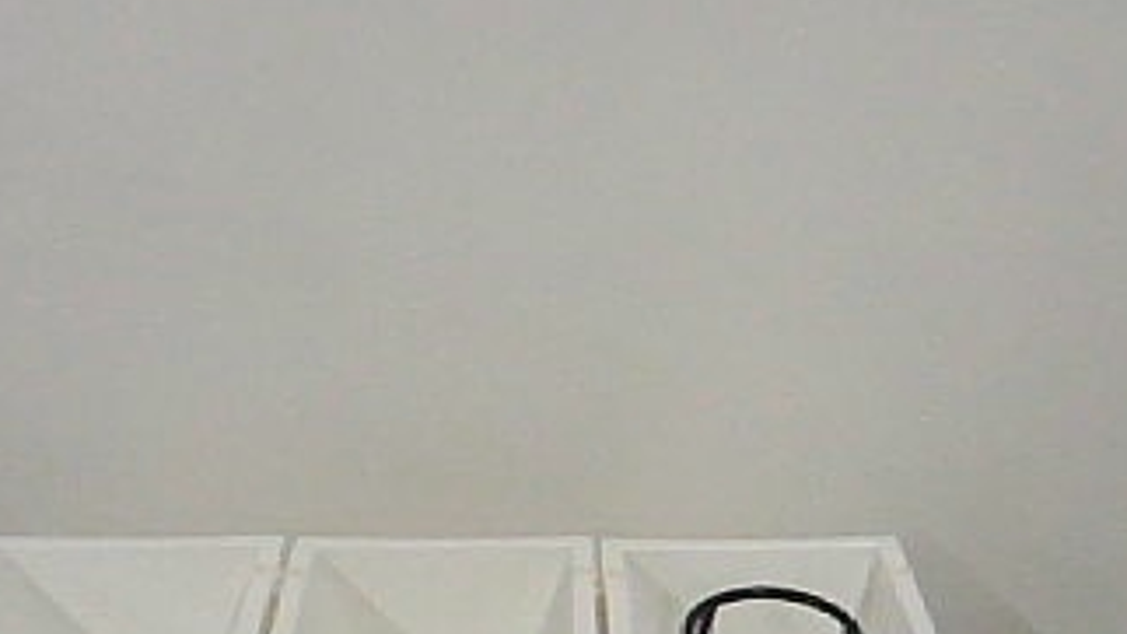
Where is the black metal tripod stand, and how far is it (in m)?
(698, 625), 0.889 m
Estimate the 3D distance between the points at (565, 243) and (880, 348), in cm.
17.6
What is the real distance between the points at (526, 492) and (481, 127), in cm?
20.2
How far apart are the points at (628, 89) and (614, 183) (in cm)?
4.8
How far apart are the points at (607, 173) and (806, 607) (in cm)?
24.5
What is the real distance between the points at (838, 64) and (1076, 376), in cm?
21.5
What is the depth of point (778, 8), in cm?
83.6
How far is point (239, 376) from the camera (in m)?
0.91
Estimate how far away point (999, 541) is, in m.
0.96
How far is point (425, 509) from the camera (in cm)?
94.6
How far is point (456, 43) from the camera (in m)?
0.85
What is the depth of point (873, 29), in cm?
84.4
